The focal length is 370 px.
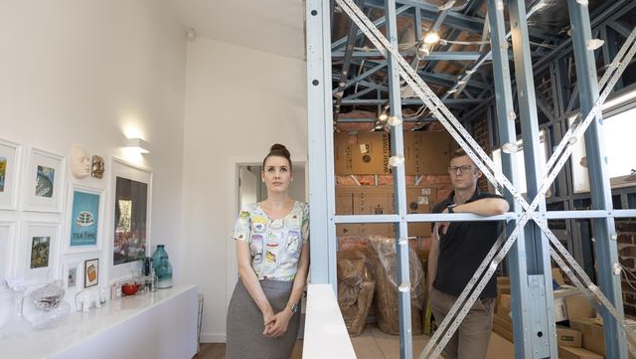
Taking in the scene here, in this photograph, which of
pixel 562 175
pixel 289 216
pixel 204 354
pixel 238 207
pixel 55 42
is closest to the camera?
pixel 289 216

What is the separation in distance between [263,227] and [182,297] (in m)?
1.95

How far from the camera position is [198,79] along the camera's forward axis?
418cm

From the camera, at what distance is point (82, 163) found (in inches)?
91.8

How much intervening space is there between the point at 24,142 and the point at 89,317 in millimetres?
1086

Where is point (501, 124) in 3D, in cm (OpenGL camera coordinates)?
(67, 20, -134)

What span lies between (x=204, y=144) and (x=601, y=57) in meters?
3.62

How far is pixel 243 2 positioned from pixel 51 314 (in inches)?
109

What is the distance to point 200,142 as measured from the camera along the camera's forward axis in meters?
4.11

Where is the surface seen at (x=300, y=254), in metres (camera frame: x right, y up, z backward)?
(-0.08, -0.33, -1.60)

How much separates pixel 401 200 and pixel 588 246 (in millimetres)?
2236

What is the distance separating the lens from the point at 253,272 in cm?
155

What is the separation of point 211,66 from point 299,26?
1.28m

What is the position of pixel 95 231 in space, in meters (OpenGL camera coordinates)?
(-1.55, -0.36, -2.55)

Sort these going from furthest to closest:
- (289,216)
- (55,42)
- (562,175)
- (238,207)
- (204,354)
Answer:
(238,207), (204,354), (562,175), (55,42), (289,216)

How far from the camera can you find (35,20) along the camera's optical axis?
2.01m

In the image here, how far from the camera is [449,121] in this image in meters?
1.35

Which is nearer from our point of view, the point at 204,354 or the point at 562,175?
the point at 562,175

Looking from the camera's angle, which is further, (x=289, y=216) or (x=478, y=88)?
(x=478, y=88)

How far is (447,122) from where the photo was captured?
1.31 m

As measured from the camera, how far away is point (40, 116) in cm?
205

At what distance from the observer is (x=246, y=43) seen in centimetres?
408

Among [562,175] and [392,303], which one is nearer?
[562,175]
